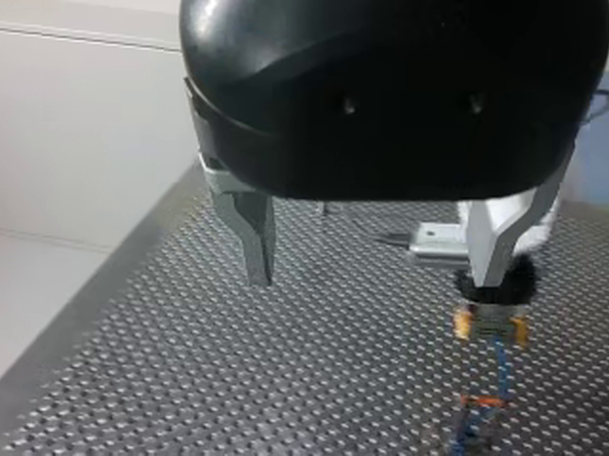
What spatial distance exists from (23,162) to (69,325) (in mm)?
1309

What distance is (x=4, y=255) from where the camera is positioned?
1.932 meters

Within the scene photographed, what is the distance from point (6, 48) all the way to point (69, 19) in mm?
186

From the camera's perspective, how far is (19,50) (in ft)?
5.253

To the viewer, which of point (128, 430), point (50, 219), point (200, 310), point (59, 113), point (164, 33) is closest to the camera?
point (128, 430)

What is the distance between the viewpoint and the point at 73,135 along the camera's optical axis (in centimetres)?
171.0

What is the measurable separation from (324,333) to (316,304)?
0.052 metres

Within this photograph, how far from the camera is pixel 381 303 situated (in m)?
0.728

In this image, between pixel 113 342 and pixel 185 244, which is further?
pixel 185 244

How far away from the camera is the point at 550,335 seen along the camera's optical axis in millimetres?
690

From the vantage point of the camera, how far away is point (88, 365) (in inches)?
24.56

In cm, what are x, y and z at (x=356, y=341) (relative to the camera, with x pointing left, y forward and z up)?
(-6.1, 67.0, -13.2)

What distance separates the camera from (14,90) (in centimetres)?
167.2

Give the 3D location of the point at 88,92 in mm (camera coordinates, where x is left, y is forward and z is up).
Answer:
(585, 1617, 369)

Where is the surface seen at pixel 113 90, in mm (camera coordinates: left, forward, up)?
(513, 1597, 370)

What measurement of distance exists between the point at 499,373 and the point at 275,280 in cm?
30.0

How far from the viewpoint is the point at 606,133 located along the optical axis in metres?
1.126

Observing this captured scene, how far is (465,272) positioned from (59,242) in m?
1.715

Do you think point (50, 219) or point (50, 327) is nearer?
point (50, 327)

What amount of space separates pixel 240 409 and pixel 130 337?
6.53 inches

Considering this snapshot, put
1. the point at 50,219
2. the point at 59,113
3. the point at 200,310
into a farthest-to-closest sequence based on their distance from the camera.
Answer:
the point at 50,219 → the point at 59,113 → the point at 200,310

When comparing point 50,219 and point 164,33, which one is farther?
point 50,219

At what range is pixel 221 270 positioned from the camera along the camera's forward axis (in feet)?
2.535
